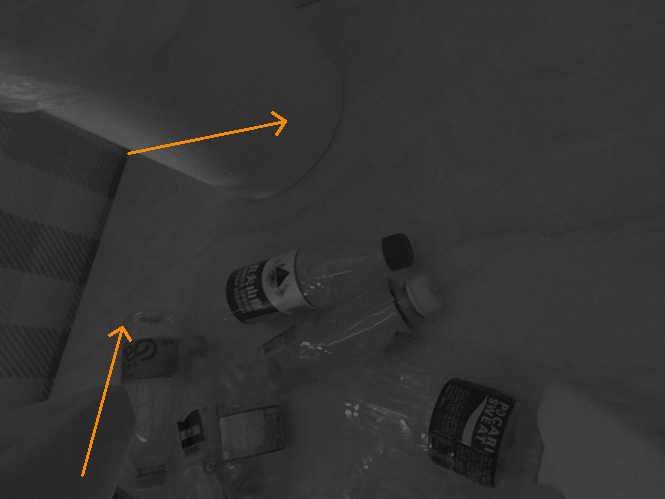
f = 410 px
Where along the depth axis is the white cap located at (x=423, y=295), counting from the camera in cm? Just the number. 33.2
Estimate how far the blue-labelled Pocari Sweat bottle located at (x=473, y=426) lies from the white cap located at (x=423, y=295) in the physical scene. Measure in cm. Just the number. 10.5
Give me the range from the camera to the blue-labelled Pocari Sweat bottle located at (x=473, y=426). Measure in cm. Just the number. 26.4
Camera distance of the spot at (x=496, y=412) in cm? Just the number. 26.6
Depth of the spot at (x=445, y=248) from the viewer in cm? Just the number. 37.6
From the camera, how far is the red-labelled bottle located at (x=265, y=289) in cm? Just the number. 39.8
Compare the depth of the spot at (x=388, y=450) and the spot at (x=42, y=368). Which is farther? spot at (x=42, y=368)
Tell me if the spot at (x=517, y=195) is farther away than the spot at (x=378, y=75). nope
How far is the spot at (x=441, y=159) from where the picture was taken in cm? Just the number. 40.4
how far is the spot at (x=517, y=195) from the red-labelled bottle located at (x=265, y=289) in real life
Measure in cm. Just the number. 24.6
